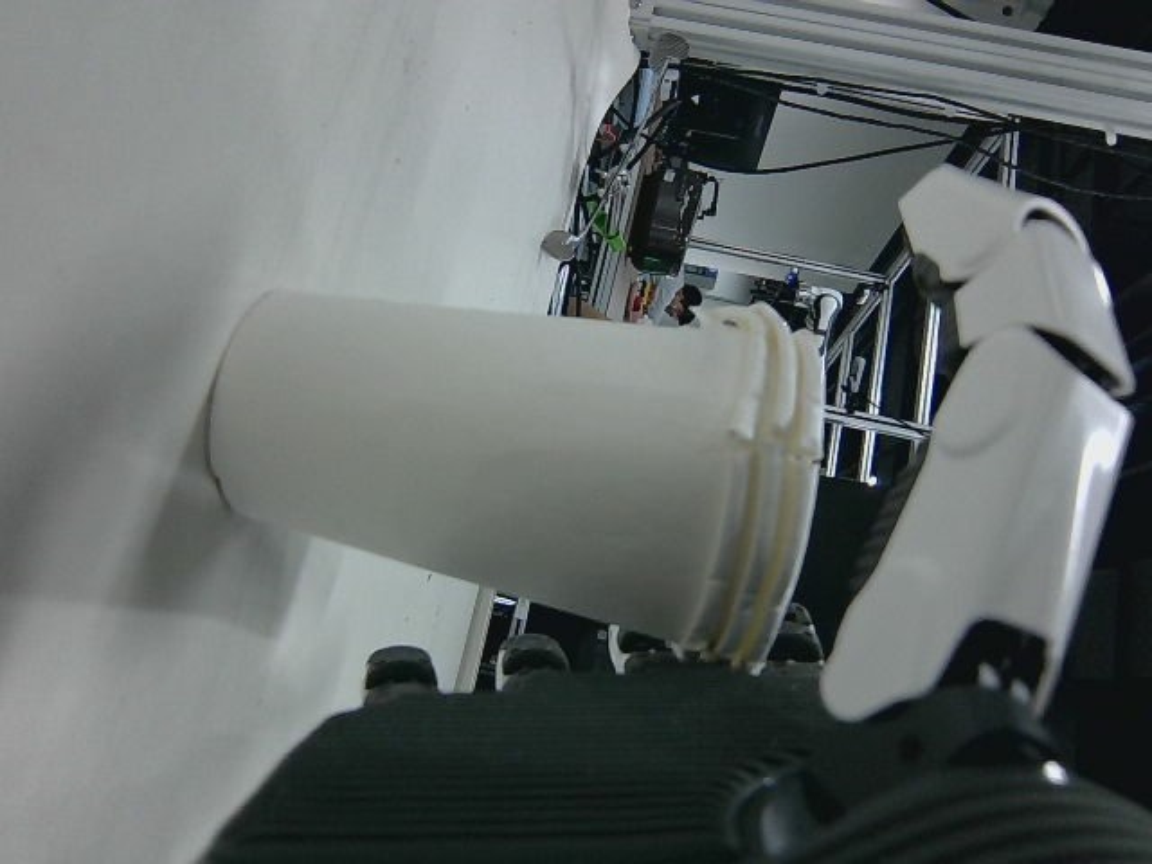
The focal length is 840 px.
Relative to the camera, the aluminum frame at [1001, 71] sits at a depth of 0.667 meters.
